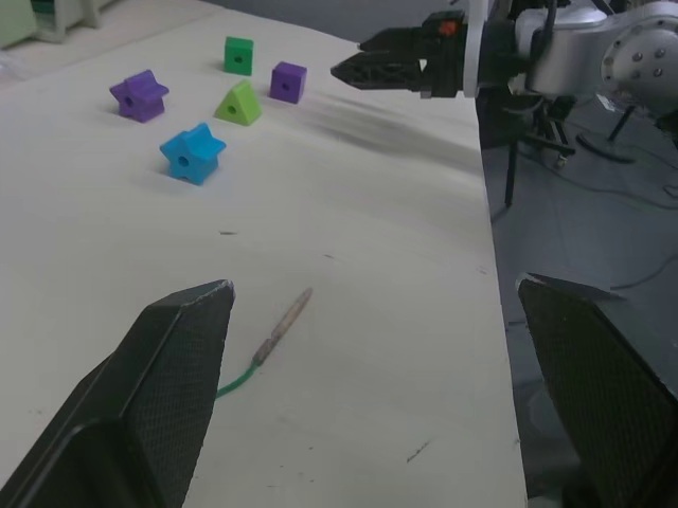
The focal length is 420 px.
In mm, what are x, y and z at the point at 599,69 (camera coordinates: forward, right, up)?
(308, 192, 136)

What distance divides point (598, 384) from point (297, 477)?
0.404 feet

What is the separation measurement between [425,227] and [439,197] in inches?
1.77

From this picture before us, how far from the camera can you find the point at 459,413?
19.2cm

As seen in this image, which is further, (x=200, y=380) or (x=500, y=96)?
(x=500, y=96)

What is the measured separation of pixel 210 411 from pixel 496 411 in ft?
0.508

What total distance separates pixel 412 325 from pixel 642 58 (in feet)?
0.821

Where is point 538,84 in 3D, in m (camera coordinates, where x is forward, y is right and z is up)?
(0.331, 0.158, 0.134)

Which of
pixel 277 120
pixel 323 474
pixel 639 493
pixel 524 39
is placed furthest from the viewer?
pixel 277 120

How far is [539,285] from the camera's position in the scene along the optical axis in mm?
92

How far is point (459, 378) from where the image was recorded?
0.207 meters

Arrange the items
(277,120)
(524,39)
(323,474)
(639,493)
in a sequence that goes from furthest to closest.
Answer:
(277,120), (524,39), (323,474), (639,493)

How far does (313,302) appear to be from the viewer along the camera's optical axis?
0.735 ft

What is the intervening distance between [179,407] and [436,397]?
0.151 metres

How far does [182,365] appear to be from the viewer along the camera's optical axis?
2.84 inches

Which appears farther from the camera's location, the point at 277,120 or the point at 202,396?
the point at 277,120

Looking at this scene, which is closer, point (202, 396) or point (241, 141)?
point (202, 396)

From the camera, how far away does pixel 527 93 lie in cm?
34.6

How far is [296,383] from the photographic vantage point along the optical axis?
0.186 meters

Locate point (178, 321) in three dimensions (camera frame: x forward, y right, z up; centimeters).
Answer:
(7.2, -2.8, -1.2)

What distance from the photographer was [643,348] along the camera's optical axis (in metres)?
0.064

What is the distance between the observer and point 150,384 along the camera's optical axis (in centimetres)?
6.2

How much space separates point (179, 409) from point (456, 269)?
227 mm
